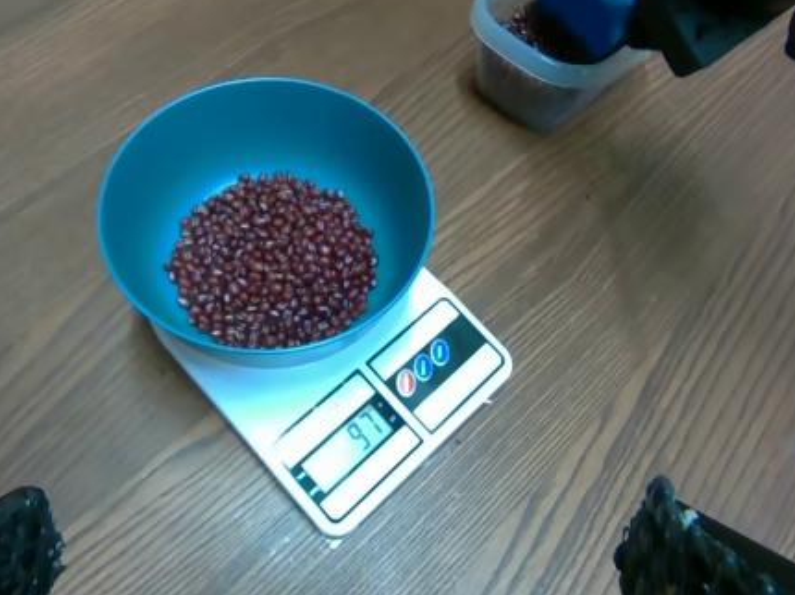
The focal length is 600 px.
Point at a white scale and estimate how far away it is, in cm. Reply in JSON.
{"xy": [385, 405], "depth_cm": 34.4}
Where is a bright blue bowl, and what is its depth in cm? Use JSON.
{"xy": [263, 209], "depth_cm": 35.5}
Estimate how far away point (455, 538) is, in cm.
33.0
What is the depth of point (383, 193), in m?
0.354
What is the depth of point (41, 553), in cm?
9.2
